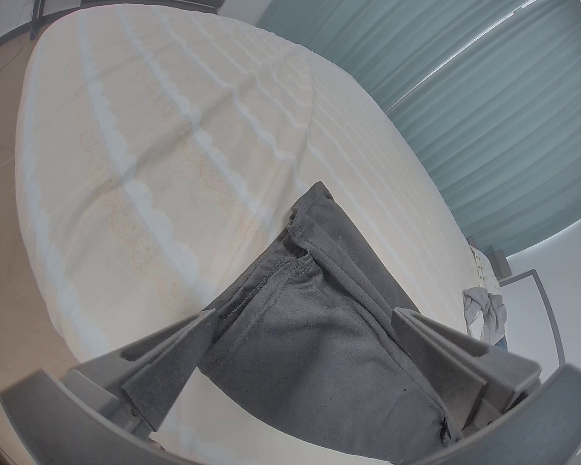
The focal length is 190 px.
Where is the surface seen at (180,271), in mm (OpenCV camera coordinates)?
(-72, 26, 114)

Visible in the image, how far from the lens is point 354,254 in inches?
7.74

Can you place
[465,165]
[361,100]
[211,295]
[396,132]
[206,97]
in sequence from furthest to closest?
[465,165], [396,132], [361,100], [206,97], [211,295]

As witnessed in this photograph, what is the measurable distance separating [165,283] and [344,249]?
0.525 ft

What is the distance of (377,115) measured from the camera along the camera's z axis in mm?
721

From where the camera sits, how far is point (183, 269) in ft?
0.379

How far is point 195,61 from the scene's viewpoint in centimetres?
19.5

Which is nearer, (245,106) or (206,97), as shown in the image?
(206,97)

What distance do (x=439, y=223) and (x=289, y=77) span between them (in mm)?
693

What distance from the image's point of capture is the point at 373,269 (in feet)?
0.658

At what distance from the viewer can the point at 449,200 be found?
49.06 inches

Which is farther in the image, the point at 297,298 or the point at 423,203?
the point at 423,203

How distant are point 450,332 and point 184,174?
0.192 meters

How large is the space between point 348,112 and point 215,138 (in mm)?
443

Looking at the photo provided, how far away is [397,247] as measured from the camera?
29.6 cm

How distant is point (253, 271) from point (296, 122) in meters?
0.238

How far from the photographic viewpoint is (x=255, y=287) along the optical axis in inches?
5.20

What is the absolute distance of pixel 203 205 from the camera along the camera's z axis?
0.140 meters

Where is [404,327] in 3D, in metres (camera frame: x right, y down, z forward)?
(0.054, 0.047, 0.077)

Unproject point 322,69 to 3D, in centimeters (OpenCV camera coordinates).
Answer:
(11.2, -60.5, 55.3)

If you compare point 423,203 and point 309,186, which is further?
point 423,203

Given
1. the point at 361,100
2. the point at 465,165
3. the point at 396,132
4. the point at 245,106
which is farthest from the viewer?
the point at 465,165

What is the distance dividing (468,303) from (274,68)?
0.864 metres
